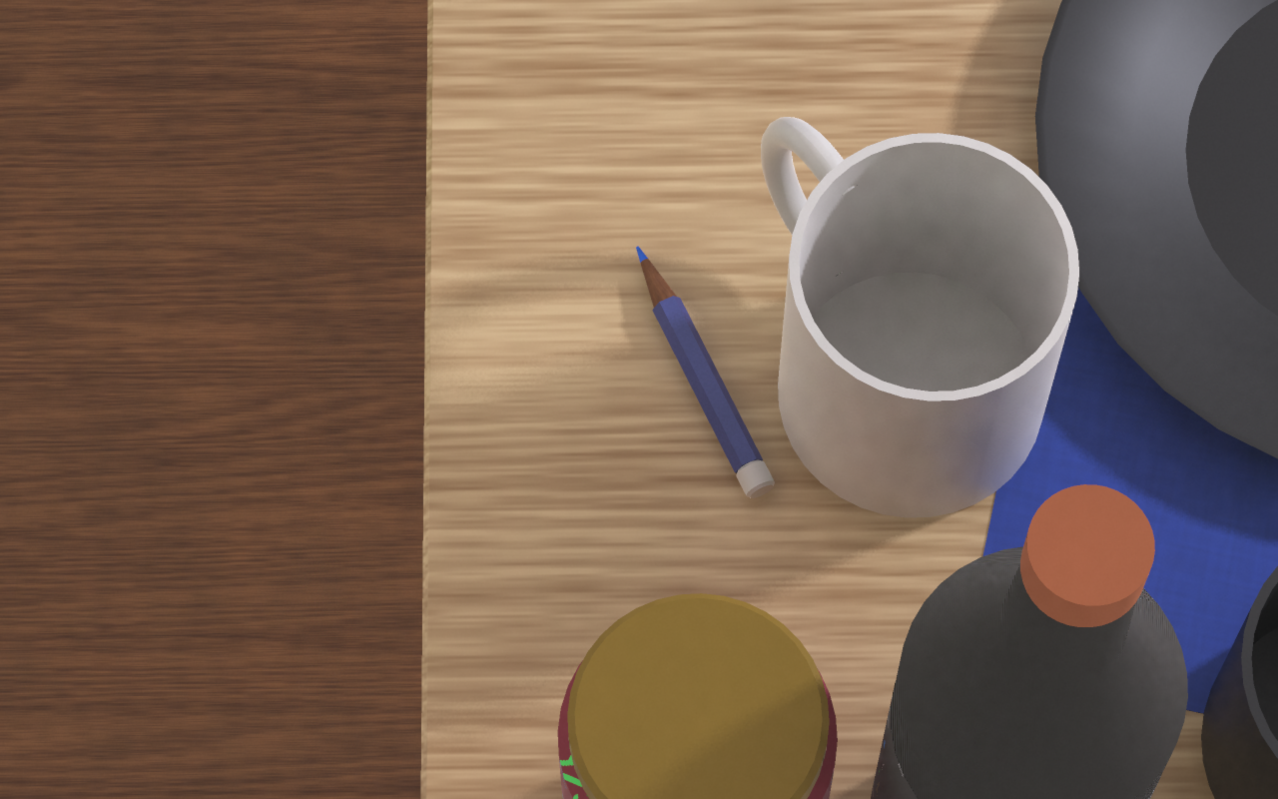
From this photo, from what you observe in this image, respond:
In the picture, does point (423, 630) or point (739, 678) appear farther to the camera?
point (423, 630)

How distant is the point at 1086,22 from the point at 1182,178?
60 mm

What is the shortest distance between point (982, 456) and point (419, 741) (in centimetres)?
103.3

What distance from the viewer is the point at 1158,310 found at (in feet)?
3.984

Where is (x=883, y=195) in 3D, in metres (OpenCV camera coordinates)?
(0.075, -0.063, 1.169)

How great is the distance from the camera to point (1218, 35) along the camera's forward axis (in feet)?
4.135

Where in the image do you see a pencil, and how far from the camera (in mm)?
(707, 384), 1213 mm

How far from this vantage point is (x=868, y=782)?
3.861ft

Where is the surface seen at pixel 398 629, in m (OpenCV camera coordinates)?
(-0.138, 0.132, 2.179)

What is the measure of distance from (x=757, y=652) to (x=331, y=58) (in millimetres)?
1320

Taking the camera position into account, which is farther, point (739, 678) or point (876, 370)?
point (876, 370)

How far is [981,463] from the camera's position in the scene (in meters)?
1.171

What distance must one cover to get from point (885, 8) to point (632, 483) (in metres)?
0.189

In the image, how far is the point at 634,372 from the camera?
1225 millimetres

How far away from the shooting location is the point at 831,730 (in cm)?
104.6

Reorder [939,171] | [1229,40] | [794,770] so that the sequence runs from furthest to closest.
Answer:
1. [1229,40]
2. [939,171]
3. [794,770]

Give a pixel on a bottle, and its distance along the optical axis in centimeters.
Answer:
(1040, 668), 93.3 centimeters

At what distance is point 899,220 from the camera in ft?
3.907

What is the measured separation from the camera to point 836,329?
1225mm
